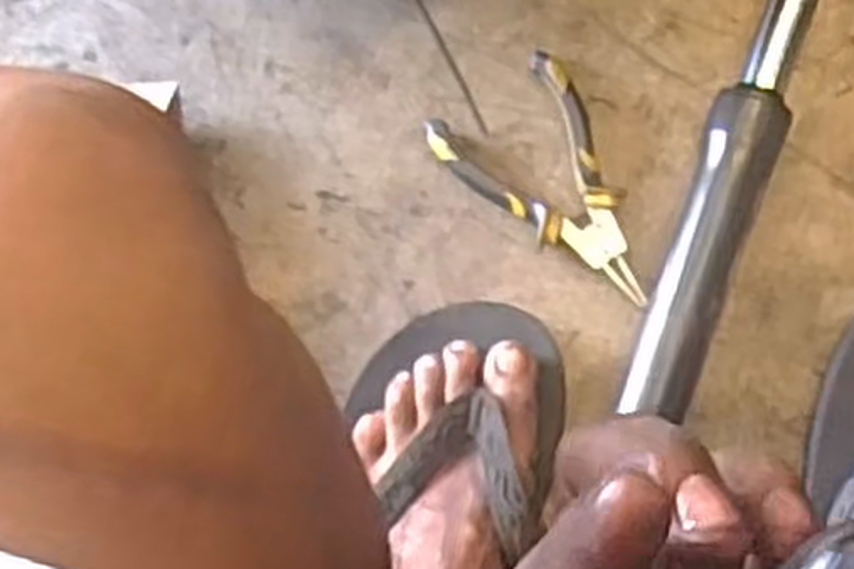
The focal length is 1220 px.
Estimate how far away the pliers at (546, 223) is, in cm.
64.4
